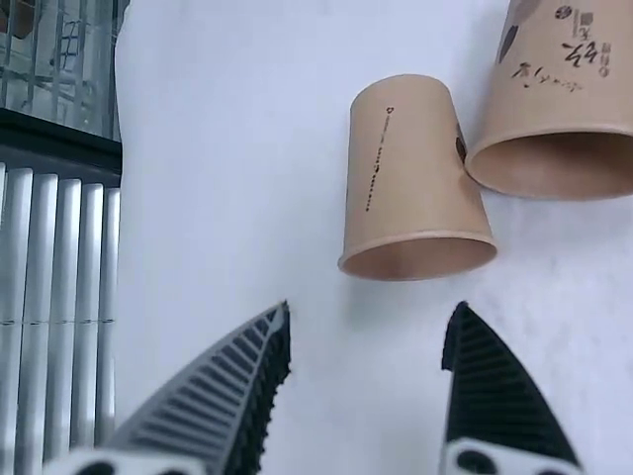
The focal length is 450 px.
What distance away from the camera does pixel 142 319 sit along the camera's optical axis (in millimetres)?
429

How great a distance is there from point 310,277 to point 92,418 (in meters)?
0.305

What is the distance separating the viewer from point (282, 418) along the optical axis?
304 millimetres

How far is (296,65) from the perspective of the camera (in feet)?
1.090

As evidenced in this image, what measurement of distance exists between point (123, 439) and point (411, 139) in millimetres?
162

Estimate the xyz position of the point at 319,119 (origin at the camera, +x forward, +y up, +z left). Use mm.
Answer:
(311, 82, -2)

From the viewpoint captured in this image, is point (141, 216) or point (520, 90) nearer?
point (520, 90)

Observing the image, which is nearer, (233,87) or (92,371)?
(233,87)

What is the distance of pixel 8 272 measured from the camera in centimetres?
42.9

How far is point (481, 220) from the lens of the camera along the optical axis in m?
0.192

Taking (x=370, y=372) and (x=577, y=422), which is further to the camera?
(x=370, y=372)

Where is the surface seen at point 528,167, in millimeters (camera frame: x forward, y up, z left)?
(213, 33, -100)

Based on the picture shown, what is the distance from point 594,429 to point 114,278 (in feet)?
1.476

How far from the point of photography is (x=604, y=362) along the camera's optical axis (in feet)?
0.630

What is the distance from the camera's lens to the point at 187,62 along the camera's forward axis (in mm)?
427

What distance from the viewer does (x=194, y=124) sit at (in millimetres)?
409

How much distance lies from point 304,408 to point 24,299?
0.316 meters

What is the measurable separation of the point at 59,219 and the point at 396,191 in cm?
40.9

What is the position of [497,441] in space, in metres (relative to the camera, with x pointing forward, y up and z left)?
(0.080, -0.037, -0.032)

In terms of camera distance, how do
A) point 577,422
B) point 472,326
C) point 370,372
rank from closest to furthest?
point 472,326, point 577,422, point 370,372

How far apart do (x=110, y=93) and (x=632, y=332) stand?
0.548 metres

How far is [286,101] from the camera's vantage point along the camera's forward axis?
0.335m

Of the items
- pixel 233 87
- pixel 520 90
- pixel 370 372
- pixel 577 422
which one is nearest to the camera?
pixel 520 90
